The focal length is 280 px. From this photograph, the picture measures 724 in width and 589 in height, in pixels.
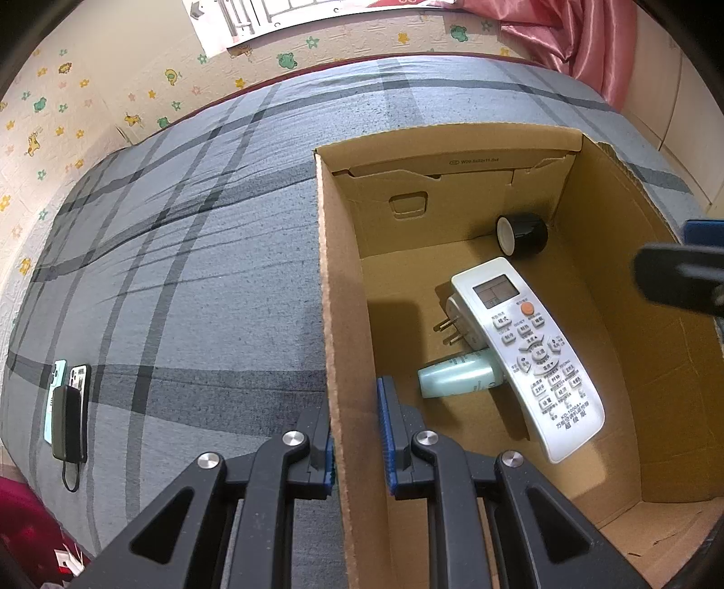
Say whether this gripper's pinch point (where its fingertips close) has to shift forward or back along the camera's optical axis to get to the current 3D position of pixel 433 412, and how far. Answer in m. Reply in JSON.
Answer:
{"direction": "forward", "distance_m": 0.046}

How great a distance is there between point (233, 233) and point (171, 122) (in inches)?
50.39

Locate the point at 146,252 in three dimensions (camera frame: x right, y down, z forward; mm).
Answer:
(-330, -96, 338)

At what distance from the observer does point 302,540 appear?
0.145 metres

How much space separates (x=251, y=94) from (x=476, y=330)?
0.834 m

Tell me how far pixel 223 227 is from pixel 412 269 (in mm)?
248

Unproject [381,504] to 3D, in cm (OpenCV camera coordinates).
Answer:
(1.1, 8.5, 10.3)

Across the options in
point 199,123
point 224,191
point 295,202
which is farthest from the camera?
point 199,123

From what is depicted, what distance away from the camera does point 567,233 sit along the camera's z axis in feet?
0.663

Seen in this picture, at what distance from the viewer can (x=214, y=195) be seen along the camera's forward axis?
0.365m

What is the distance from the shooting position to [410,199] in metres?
0.196

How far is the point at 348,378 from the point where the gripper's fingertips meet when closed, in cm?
3.3

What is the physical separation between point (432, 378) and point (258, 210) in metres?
0.286

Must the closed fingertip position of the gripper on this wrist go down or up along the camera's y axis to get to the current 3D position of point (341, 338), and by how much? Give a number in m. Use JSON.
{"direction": "up", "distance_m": 0.025}

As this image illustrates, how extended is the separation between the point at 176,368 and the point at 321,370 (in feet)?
0.506

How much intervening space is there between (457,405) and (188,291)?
293 mm

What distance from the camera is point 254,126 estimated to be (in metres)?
0.456

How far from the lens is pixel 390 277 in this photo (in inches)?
9.12

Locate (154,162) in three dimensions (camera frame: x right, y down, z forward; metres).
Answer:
(-0.554, -0.412, 0.528)

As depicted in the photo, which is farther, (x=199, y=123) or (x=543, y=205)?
(x=199, y=123)

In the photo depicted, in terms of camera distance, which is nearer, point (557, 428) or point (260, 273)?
point (557, 428)

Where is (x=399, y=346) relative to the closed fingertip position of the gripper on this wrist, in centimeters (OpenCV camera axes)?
(3.2, -1.0, 7.2)

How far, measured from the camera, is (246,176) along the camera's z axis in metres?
0.368

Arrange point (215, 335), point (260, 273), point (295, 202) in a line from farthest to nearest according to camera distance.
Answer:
point (295, 202)
point (260, 273)
point (215, 335)

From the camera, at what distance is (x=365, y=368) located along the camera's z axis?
0.123 meters

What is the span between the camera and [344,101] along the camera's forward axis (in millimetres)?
432

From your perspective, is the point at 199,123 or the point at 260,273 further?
the point at 199,123
